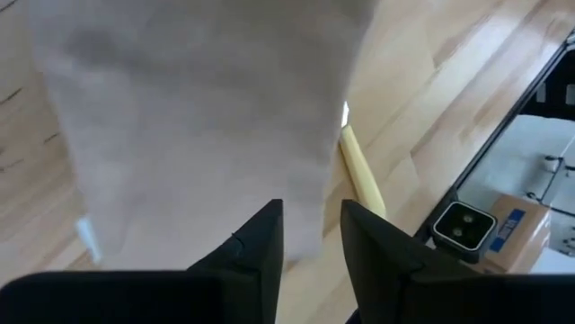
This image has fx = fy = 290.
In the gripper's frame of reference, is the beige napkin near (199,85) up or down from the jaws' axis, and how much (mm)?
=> up: 44
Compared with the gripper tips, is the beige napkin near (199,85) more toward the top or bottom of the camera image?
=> top
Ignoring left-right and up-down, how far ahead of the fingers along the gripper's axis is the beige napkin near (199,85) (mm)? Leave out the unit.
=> 49
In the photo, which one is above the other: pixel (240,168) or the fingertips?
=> pixel (240,168)
